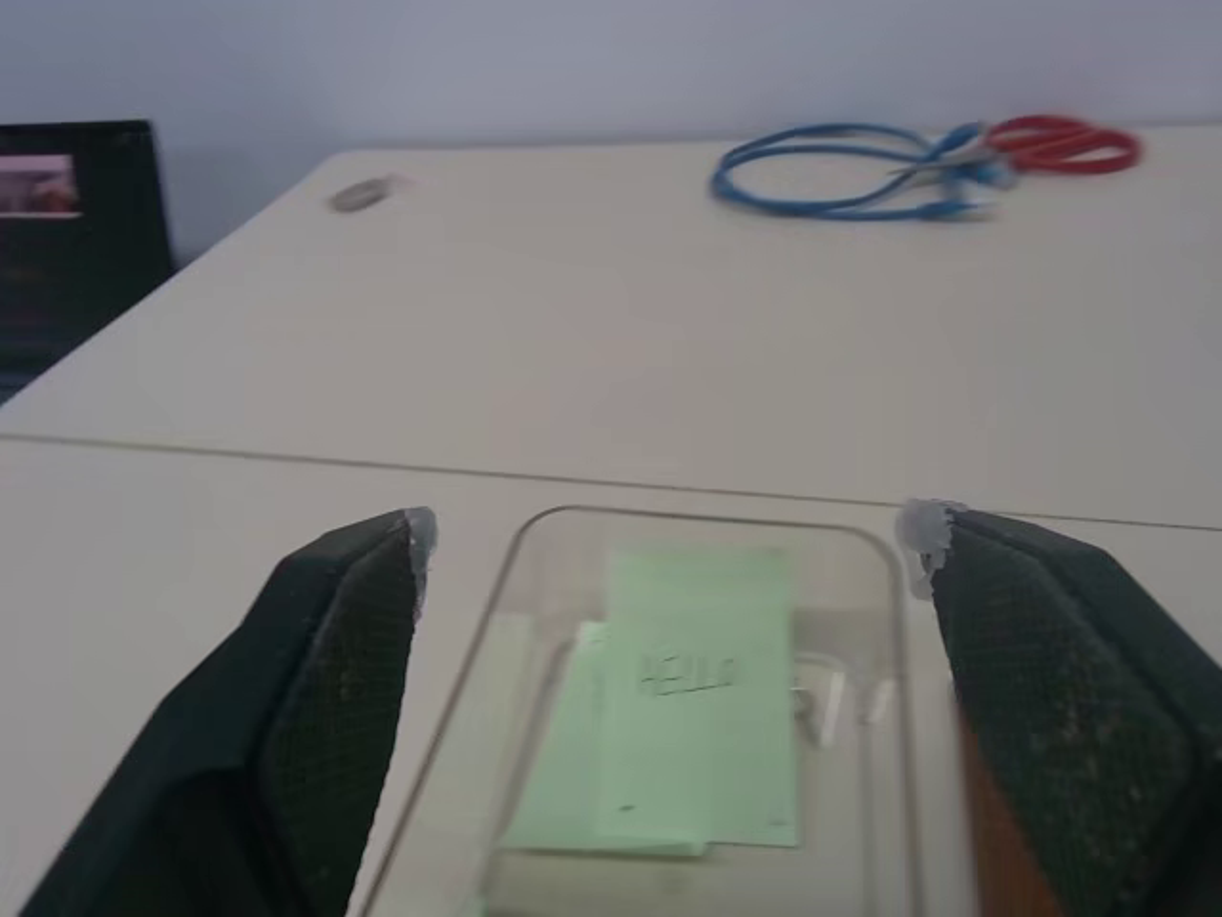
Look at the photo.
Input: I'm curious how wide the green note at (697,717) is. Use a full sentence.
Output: The green note at (697,717) is approximately 5.2 centimetres in width.
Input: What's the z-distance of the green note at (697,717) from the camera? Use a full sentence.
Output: The camera is separated from the green note at (697,717) by 21.1 centimetres.
